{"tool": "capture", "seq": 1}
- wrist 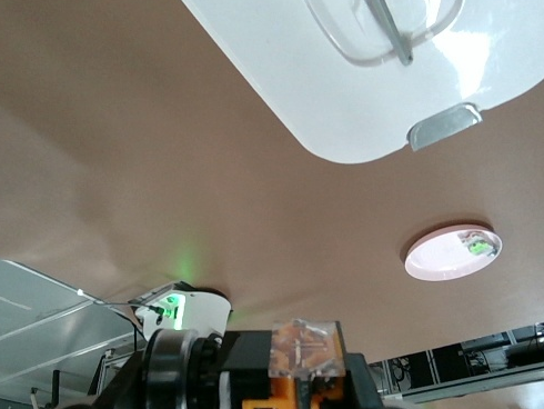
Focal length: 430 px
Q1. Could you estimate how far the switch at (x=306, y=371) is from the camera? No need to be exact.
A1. around 13 centimetres

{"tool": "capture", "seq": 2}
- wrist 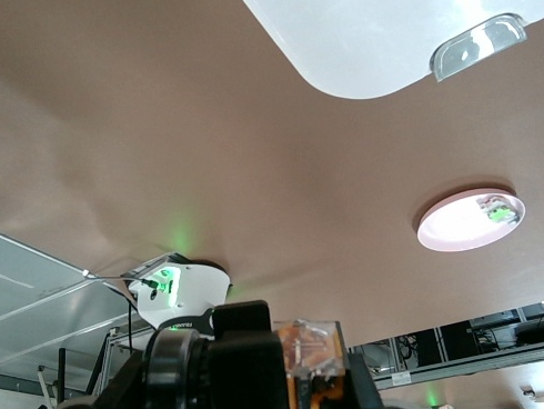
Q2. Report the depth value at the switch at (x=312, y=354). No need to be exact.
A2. around 14 centimetres

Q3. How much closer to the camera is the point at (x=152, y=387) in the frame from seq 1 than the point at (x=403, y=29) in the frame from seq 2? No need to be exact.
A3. 17 centimetres

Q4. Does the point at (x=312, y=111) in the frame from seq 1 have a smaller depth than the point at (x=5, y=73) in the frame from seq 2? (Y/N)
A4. Y

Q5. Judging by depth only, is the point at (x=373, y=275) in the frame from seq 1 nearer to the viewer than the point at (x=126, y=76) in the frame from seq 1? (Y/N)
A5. N

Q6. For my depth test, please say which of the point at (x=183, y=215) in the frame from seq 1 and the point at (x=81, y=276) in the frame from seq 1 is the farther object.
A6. the point at (x=81, y=276) in the frame from seq 1

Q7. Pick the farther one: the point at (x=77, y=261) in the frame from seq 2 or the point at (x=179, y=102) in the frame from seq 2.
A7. the point at (x=77, y=261) in the frame from seq 2

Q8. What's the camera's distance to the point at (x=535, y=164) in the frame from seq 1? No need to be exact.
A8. around 66 centimetres

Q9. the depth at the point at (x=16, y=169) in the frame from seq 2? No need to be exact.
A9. around 61 centimetres

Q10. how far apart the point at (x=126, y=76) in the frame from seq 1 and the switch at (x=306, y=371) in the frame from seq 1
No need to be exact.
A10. around 46 centimetres

